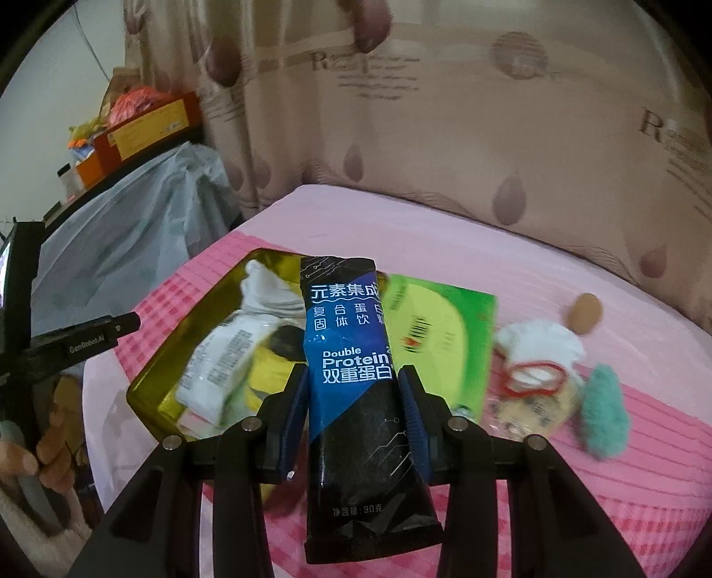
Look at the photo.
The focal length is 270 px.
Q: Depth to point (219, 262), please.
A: About 39.0 centimetres from the camera.
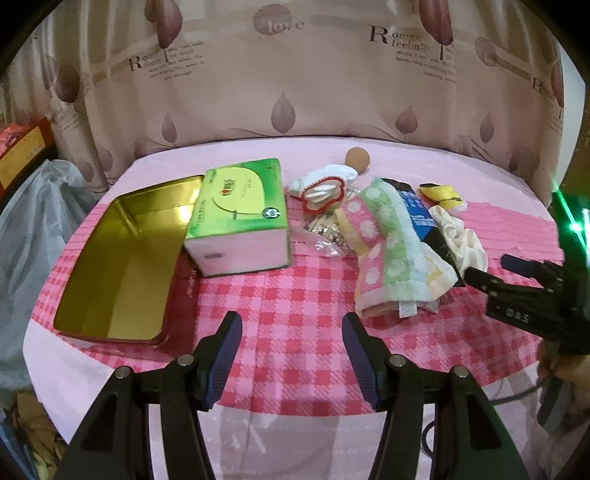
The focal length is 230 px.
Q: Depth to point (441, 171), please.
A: About 36.5 centimetres from the camera.
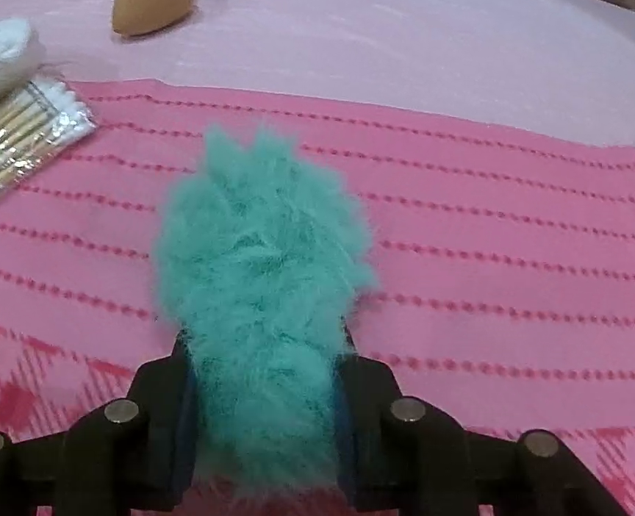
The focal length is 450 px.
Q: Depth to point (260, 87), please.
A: About 19.4 centimetres from the camera.
